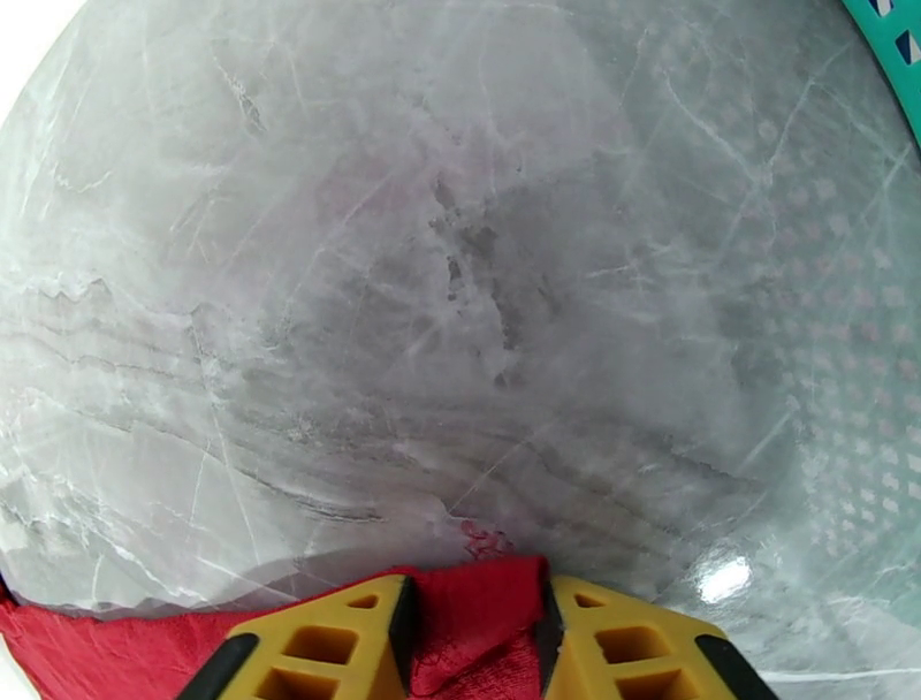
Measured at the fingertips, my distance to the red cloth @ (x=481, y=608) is 0.3 centimetres.
